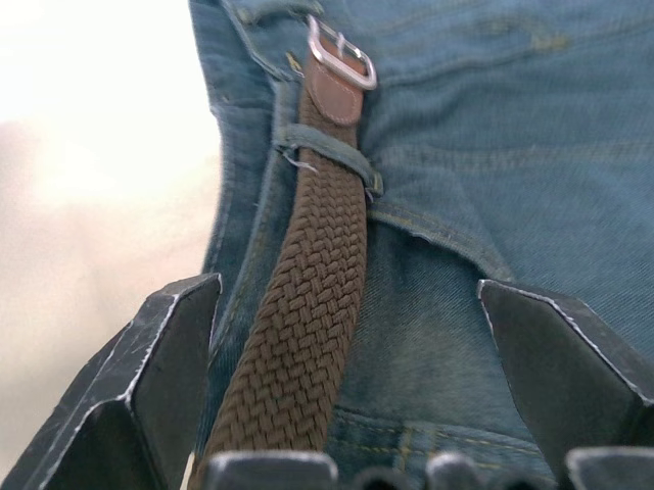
Prompt: Camera-to-spot at (69, 343) range?
Response: Roughly 16.4 cm.

Prompt: Camera-to-spot at (336, 303) range?
Response: Roughly 11.2 cm.

Prompt: Camera-to-brown belt located at (308, 307) range?
Response: Roughly 10.8 cm.

Prompt: Camera-to-spot at (410, 309) range?
Response: Roughly 12.8 cm.

Prompt: Camera-to-spot at (299, 150) range?
Response: Roughly 14.0 cm.

Prompt: Camera-to-spot at (184, 439) range?
Response: Roughly 7.2 cm.

Prompt: I'd like the distance from the camera to the spot at (539, 408).
Response: Roughly 7.9 cm.

Prompt: I want to know how far the brown belt located at (308, 307) is from the spot at (299, 150).
Response: Roughly 5.9 cm.

